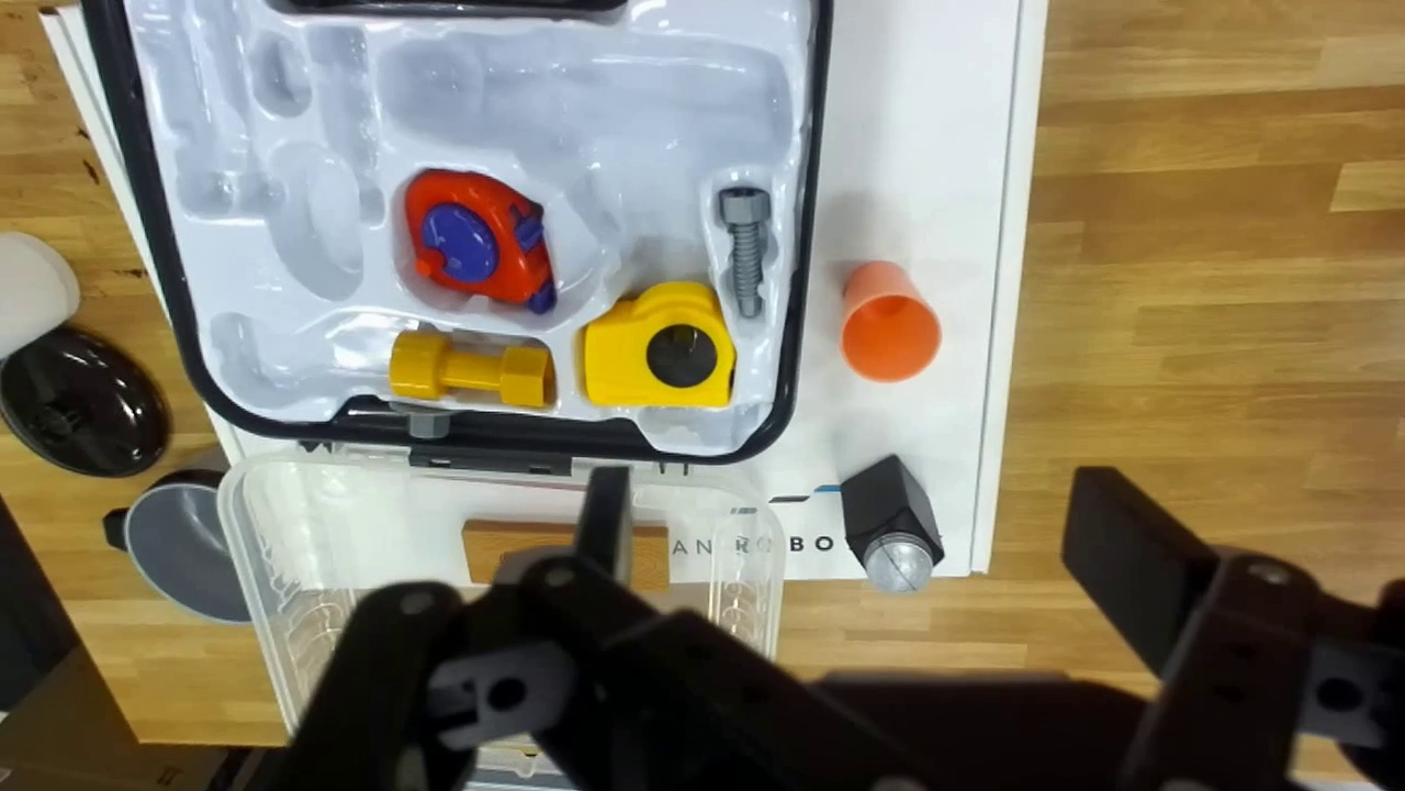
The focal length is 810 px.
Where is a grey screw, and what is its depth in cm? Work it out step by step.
Position in the image: (746, 253)
Endpoints: (742, 186), (758, 315)
Span in pixels = √((758 − 742)² + (315 − 186)²) = 130 px
True span ≈ 5.4 cm
Distance = focal length × true span / span in pixels = 810 × 5.4 / 130 = 33.6 cm
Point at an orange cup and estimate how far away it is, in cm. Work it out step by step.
Position in the image: (892, 331)
Endpoints: (842, 322), (939, 322)
Span in pixels = 939 − 842 = 97 px
True span ≈ 4.0 cm
Distance = focal length × true span / span in pixels = 810 × 4.0 / 97 = 33.4 cm
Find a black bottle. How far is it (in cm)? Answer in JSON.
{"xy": [888, 499], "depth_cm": 39.0}
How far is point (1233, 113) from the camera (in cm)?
42.6
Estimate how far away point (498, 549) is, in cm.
43.4
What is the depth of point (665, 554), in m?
0.432
